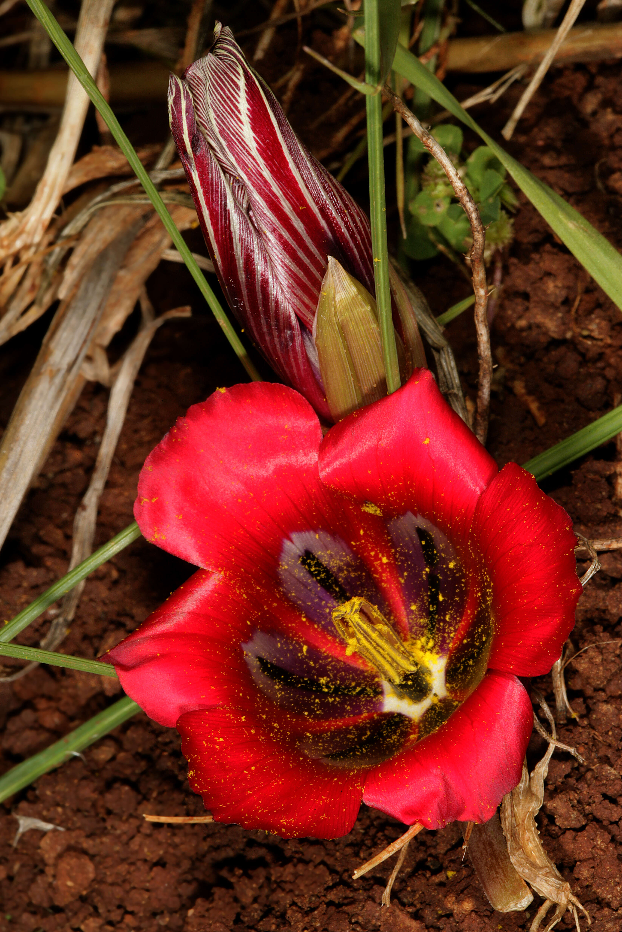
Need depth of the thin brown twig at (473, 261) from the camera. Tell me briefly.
Maybe 14.5 cm.
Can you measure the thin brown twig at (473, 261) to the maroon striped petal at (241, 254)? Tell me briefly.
Estimated: 2.8 cm.
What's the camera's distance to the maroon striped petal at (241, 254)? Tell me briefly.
14.9 cm, roughly.
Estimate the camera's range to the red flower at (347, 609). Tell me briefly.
The depth is 14.7 cm.
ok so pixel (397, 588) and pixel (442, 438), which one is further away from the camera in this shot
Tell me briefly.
Pixel (397, 588), I'd say.
